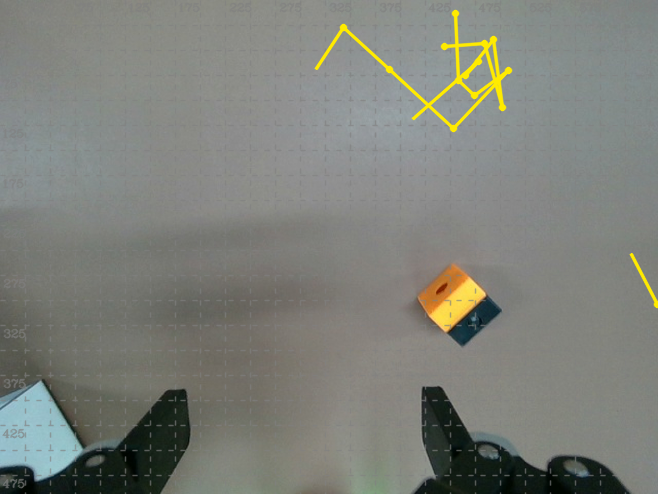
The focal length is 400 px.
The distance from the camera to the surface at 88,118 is 52.8 centimeters.
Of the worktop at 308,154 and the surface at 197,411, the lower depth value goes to the worktop at 308,154.
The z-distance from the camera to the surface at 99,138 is 53.3 centimeters.
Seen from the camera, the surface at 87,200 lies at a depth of 55.2 centimeters.
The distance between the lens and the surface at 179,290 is 58.0 centimeters.
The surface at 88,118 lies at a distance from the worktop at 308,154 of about 29.8 centimeters.
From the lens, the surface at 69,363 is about 60.4 centimeters away.
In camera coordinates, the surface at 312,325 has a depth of 59.3 centimeters.
